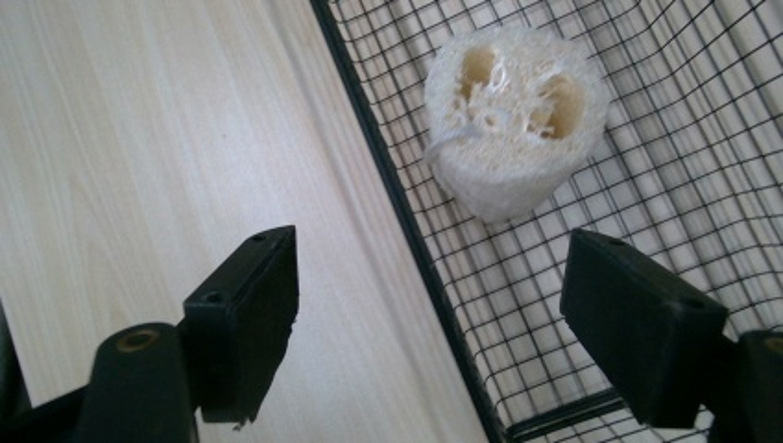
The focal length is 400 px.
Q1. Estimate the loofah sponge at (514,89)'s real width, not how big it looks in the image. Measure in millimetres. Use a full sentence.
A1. The true width of the loofah sponge at (514,89) is 65 millimetres.

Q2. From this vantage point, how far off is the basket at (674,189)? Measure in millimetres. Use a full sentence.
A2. The distance between the lens and the basket at (674,189) is 199 millimetres.

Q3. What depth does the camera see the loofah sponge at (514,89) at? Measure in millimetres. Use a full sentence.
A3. Relative to the camera, the loofah sponge at (514,89) sits at a depth of 134 millimetres.

